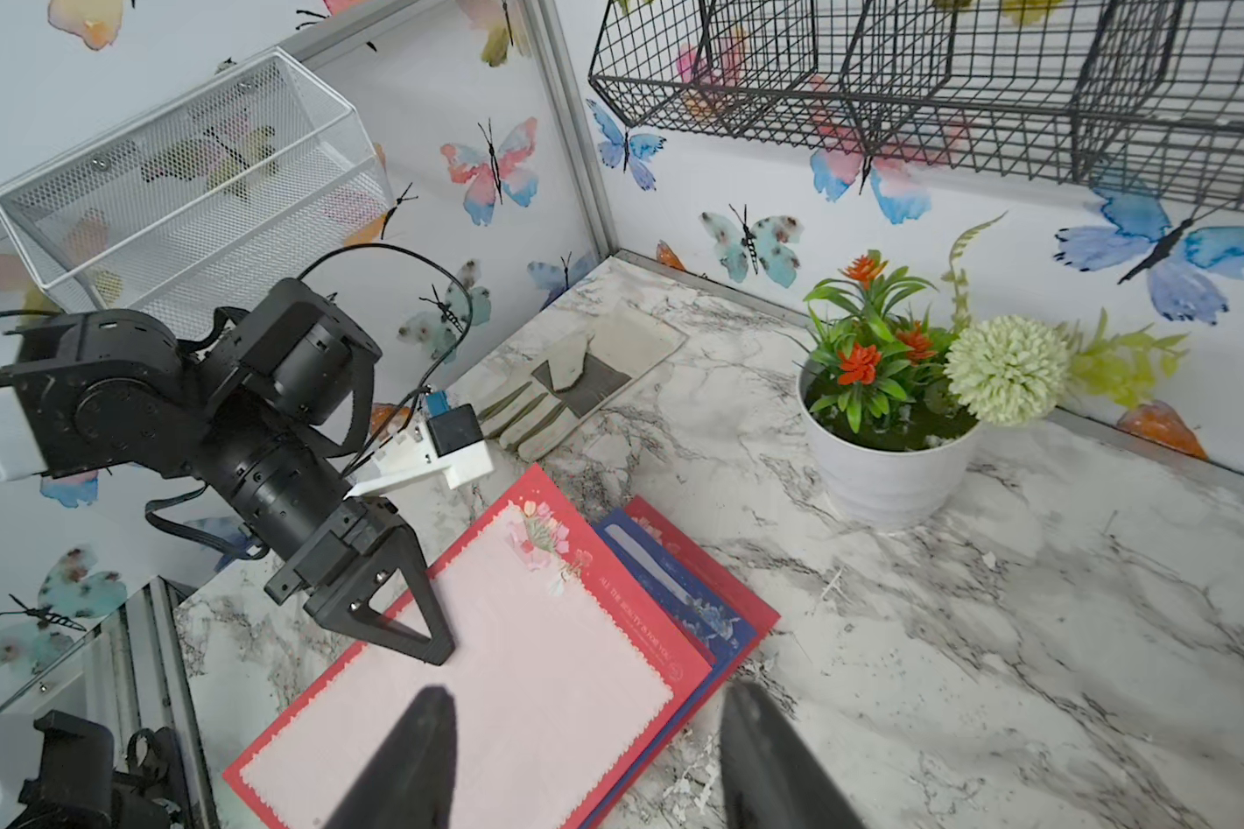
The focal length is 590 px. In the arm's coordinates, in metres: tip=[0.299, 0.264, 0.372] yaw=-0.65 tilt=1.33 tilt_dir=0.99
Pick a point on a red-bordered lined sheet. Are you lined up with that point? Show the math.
Red-bordered lined sheet: pixel (571, 672)
Going straight down, the gripper lands: below the picture
Error right in the picture ≈ -0.071 m
Error up in the picture ≈ 0.118 m
Picture right, in the arm's axes = (cos(yaw), sin(yaw)) = (cos(-0.65), sin(-0.65)) = (0.796, -0.605)
Picture up, in the arm's axes = (-sin(yaw), cos(yaw)) = (0.605, 0.796)
Move = error right × picture right + error up × picture up = -0.071 × (0.796, -0.605) + 0.118 × (0.605, 0.796) = (0.015, 0.137) m
Goal = tip + move = (0.299, 0.264) + (0.015, 0.137) = (0.314, 0.401) m
Distance to move = √(0.015² + 0.137²) = 0.138 m
Lined up (within 0.02 m)? 0.138 ≥ 0.02, so no
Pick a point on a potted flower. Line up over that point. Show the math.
Potted flower: pixel (903, 384)
Going straight down, the gripper lands: below the picture
Error right in the picture ≈ 0.167 m
Error up in the picture ≈ 0.264 m
Picture right, in the arm's axes = (cos(yaw), sin(yaw)) = (cos(-0.65), sin(-0.65)) = (0.796, -0.605)
Picture up, in the arm's axes = (-sin(yaw), cos(yaw)) = (0.605, 0.796)
Move = error right × picture right + error up × picture up = 0.167 × (0.796, -0.605) + 0.264 × (0.605, 0.796) = (0.293, 0.109) m
Goal = tip + move = (0.299, 0.264) + (0.293, 0.109) = (0.592, 0.373) m
Distance to move = √(0.293² + 0.109²) = 0.313 m
Lined up before moving (within 0.02 m)? 0.313 ≥ 0.02, so no
